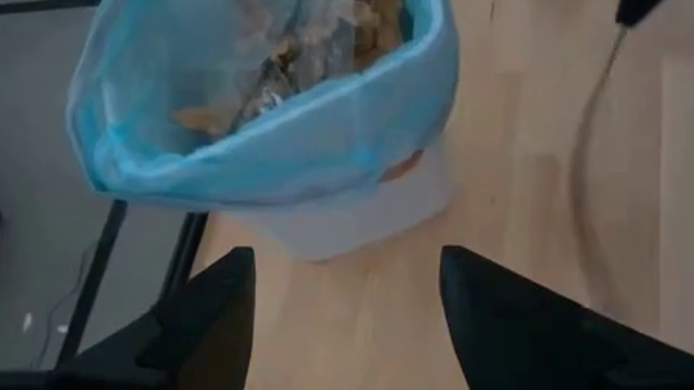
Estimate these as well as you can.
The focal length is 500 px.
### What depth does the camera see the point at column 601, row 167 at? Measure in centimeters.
50.4 cm

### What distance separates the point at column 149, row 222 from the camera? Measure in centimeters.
172.8 cm

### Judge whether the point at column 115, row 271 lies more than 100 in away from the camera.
Nope

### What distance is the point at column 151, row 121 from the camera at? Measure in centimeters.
34.9 cm

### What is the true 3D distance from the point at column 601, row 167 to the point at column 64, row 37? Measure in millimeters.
2492 mm

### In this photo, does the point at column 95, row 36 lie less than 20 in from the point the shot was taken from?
Yep

